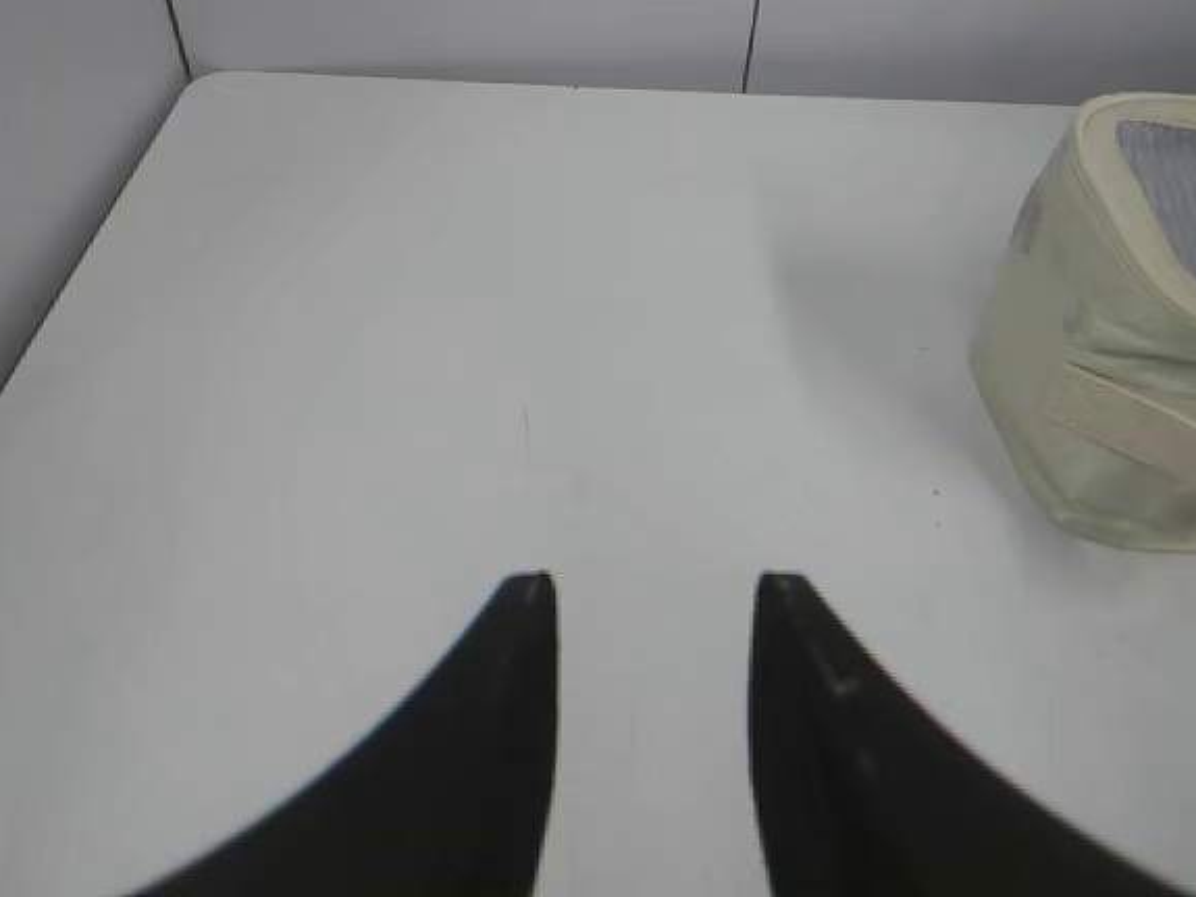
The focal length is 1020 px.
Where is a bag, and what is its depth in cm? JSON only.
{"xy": [1130, 398], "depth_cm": 39.3}
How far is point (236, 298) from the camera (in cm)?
54.2
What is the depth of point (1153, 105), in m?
0.44
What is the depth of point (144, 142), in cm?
67.1
